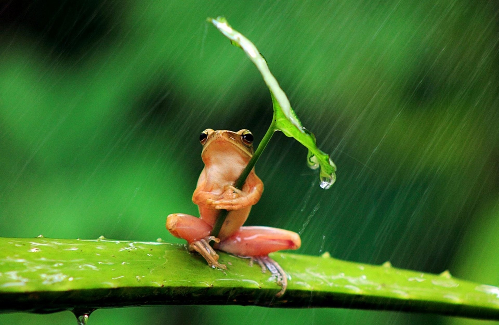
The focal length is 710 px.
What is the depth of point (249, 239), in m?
0.289
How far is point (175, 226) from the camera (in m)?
0.275
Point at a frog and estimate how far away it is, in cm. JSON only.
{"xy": [236, 203], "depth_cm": 25.5}
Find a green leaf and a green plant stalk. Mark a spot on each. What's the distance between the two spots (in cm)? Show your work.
Green leaf: pixel (282, 105), depth: about 21.0 cm
Green plant stalk: pixel (245, 175), depth: about 23.9 cm
Gap across the image: about 2.4 cm
Depth gap = 23.9 - 21.0 = 2.9 cm
Distance = sqrt(gap across the image^2 + depth gap^2) = sqrt(2.4^2 + 2.9^2) = 3.8 cm
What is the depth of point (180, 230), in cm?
27.3
